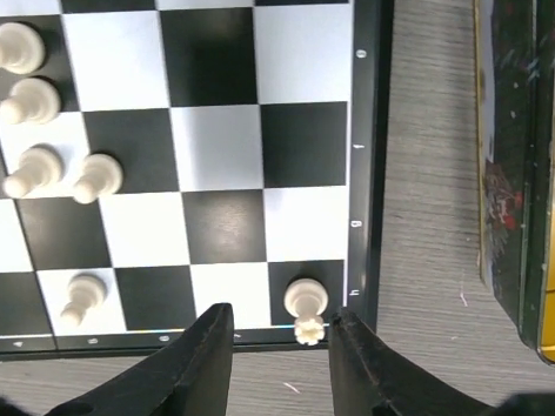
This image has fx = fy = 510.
How big is the sideways gap from the hand to the white pawn at (12, 52), and which way? Use inches. A rough figure will do.
Answer: left: 3 inches
For alignment with the board at (215, 65), is a rightward move of the end effector required? Answer yes or no.
Answer: no
gripper to the small cream-white pawn at (306, 296): go left or go right?
Answer: right
Tell me whether the jaws would still fall short of the board at (215, 65) once pushed 2 inches along their axis. Answer yes or no.
Answer: yes
